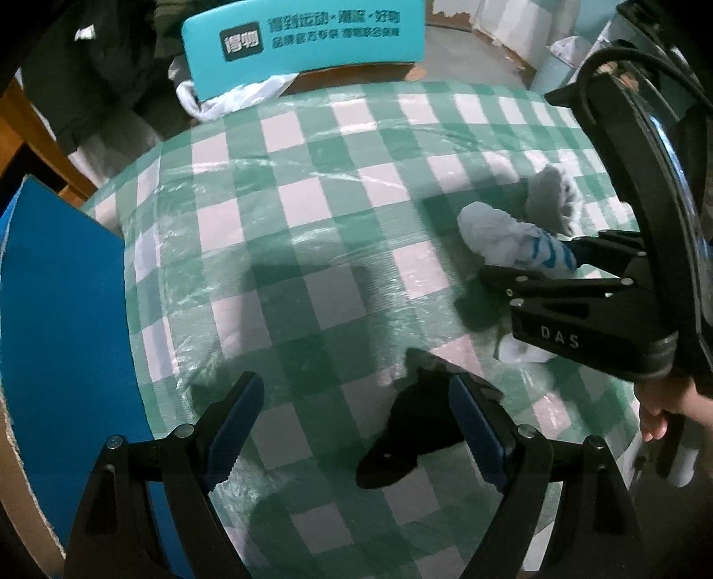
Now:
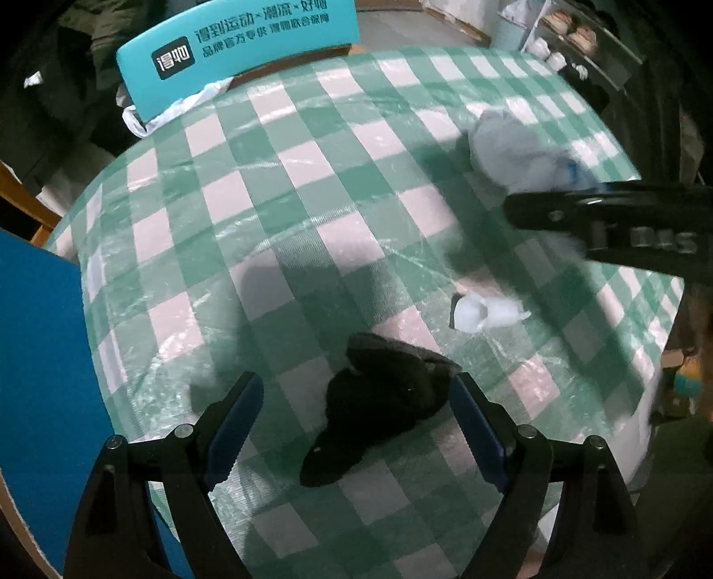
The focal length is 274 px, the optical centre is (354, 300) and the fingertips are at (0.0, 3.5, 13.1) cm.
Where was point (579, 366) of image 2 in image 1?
[589, 404]
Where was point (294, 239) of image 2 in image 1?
[371, 258]
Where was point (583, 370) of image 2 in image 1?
[591, 408]
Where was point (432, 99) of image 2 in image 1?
[497, 141]
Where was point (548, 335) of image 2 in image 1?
[568, 374]
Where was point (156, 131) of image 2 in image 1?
[223, 115]
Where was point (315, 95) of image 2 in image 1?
[395, 117]
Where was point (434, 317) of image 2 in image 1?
[482, 347]
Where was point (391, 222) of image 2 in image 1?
[457, 257]
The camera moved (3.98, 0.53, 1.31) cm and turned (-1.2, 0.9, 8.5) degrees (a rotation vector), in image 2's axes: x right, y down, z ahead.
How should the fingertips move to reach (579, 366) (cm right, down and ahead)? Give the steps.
Same point in image 1: (589, 404)
Lens distortion: too large to triangulate
Depth ~ 14.4 cm
Right of the camera ~ 16.3 cm
Down from the camera ~ 4.8 cm
From the fingertips = (right, down, depth) - fingertips = (16.3, 4.8, 14.4) - (0.0, 3.5, 13.1) = (16.3, 1.3, 1.3) cm
Is that point where the fingertips would close? no
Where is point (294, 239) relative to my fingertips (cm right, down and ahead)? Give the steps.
Same point in image 1: (371, 258)
Lens distortion: small
With the camera's turn undone = (371, 258) rotated by (1.2, -0.9, -8.5) degrees = (360, 250)
Parallax in x = 360 - 294 = 66 px
Pixels from centre = 360 - 354 = 6 px
Depth = (focal length * move right - pixels from centre * move ahead) / parallax = (274 * 3.98 - 6 * 1.31) / 66 = (1090.52 - 7.86) / 66 = 1082.66 / 66 = 16.4 cm
Right of the camera = (x - centre x) * depth / focal length = (294 - 354) * 16.4 / 274 = -3.6 cm
Down from the camera = (y - centre y) * depth / focal length = (239 - 300) * 16.4 / 274 = -3.7 cm
From the fingertips = (right, down, depth) - fingertips = (-3.6, -3.7, 16.4) - (0.0, 3.5, 13.1) = (-3.6, -7.2, 3.3) cm
Is that point where the fingertips would close? no
